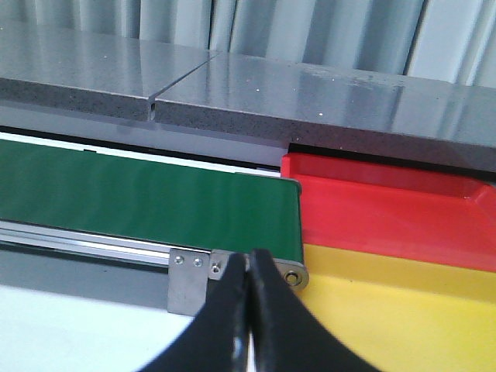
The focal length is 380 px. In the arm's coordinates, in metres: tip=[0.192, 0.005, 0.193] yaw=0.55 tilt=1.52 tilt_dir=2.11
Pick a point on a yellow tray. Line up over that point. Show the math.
Yellow tray: pixel (408, 315)
Going straight down, the gripper lands: below the image
Offset right in the image ≈ 0.166 m
Offset up in the image ≈ 0.186 m
Image right, in the arm's axes = (cos(yaw), sin(yaw)) = (cos(0.55), sin(0.55)) = (0.853, 0.523)
Image up, in the arm's axes = (-sin(yaw), cos(yaw)) = (-0.523, 0.853)
Move = offset right × image right + offset up × image up = 0.166 × (0.853, 0.523) + 0.186 × (-0.523, 0.853) = (0.044, 0.245) m
Target = tip + move = (0.192, 0.005) + (0.044, 0.245) = (0.236, 0.250) m
Length of the move = √(0.044² + 0.245²) = 0.249 m
Lined up before the move (within 0.02 m)? 0.249 ≥ 0.02, so no
